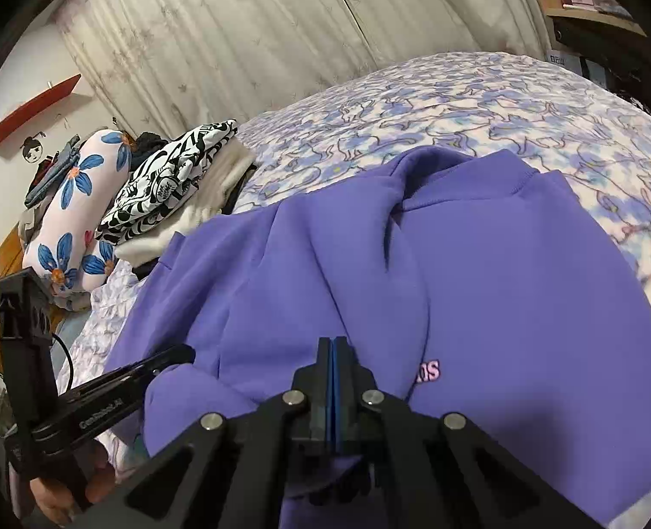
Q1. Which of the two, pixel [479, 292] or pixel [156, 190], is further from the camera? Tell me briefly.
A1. Pixel [156, 190], it's more distant.

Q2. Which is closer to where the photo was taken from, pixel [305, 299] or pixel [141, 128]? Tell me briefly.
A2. Pixel [305, 299].

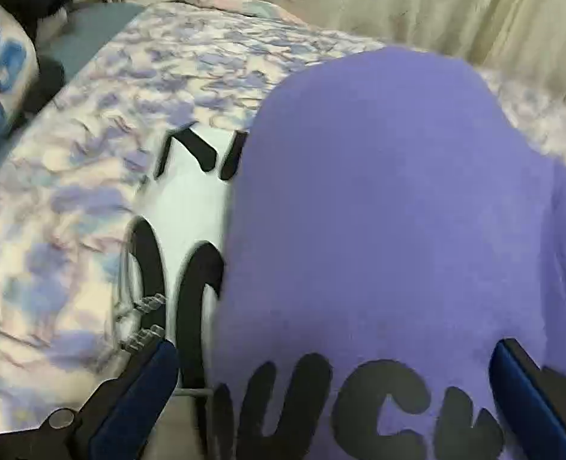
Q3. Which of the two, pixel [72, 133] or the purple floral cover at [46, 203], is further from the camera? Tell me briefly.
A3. Pixel [72, 133], it's more distant.

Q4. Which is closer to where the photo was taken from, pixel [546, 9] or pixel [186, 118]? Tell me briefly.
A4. Pixel [186, 118].

